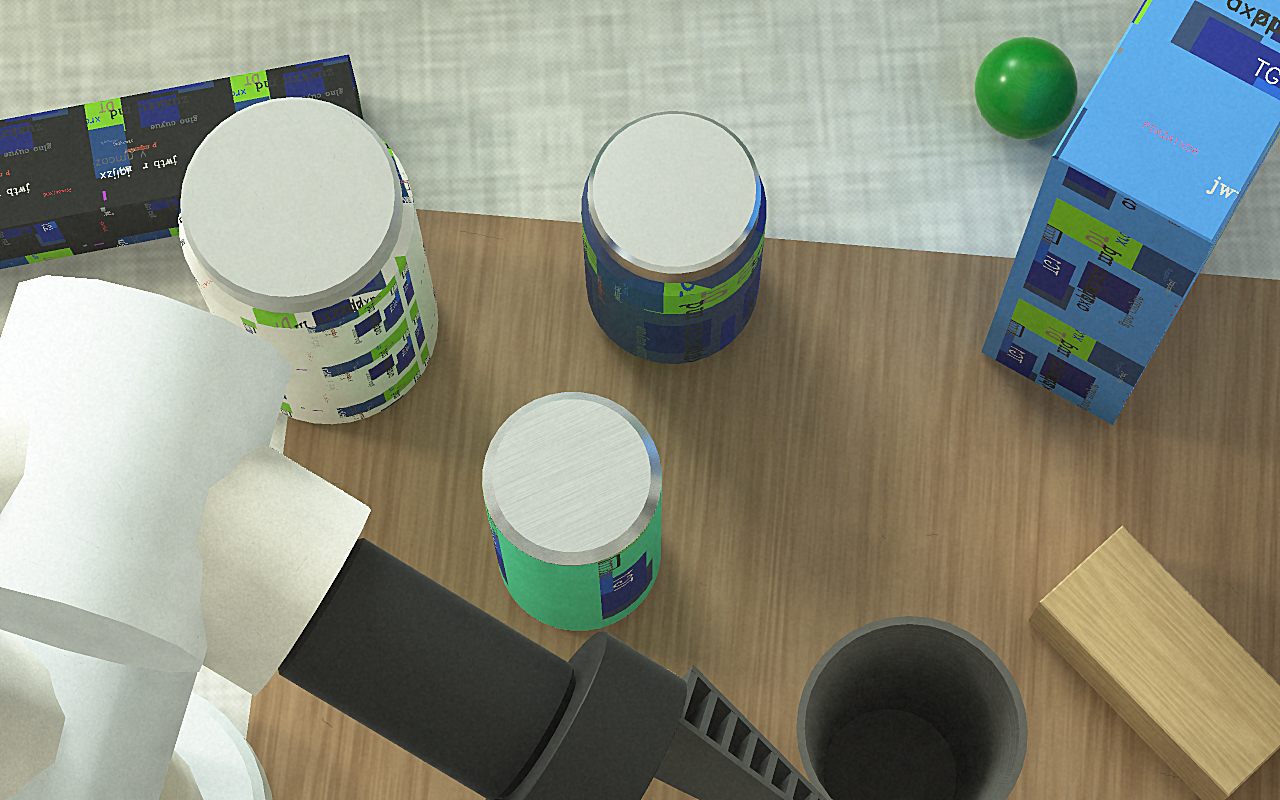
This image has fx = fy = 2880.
point x=599, y=589 observed depth	109 cm
point x=720, y=766 vs the jar @ x=673, y=237 closest	point x=720, y=766
the jar @ x=673, y=237 / the ball @ x=1026, y=88 distance	19 cm
the can @ x=575, y=509 distance from lens	105 cm
distance from camera to the ball @ x=1026, y=88	118 cm
point x=952, y=474 depth	118 cm
measured depth of point x=1251, y=61	99 cm
point x=662, y=293 camera depth	110 cm
